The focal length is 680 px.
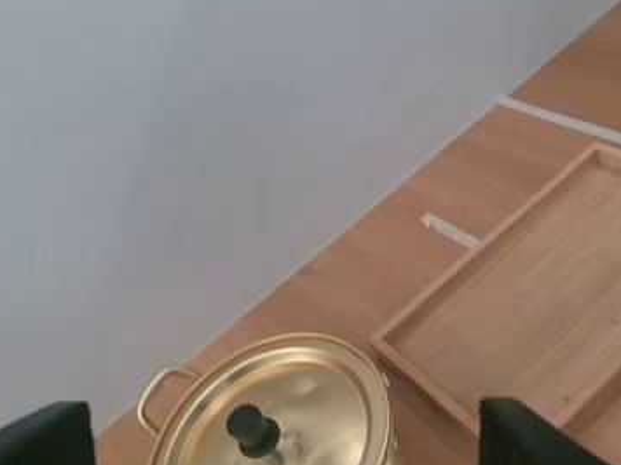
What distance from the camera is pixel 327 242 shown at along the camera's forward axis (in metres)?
0.656

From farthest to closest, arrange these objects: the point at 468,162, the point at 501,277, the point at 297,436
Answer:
the point at 468,162 > the point at 501,277 > the point at 297,436

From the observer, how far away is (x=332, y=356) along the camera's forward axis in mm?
456

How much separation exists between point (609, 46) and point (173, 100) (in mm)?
457

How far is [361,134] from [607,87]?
24.7cm

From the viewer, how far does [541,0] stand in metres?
0.680

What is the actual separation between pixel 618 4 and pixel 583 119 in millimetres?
204

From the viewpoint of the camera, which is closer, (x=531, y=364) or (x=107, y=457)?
(x=531, y=364)

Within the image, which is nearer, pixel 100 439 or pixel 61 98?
pixel 61 98

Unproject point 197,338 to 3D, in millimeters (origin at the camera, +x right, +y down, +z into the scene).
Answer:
(-101, 97, 620)

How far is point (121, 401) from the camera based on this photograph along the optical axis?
603 mm

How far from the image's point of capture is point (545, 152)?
2.030ft

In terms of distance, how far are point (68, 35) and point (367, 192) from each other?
303 millimetres

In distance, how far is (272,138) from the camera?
580mm

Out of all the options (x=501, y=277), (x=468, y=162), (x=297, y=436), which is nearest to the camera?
(x=297, y=436)

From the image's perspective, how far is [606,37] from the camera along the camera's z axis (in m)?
0.704

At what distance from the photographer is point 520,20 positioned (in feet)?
2.216

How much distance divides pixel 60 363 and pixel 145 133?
20.0cm

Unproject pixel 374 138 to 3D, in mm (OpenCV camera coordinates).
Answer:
(60, -88, 637)

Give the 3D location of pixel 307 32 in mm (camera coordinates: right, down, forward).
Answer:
(-1, -163, 558)

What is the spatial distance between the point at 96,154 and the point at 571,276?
14.25 inches

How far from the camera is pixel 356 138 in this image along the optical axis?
2.056 ft

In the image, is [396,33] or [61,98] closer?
[61,98]
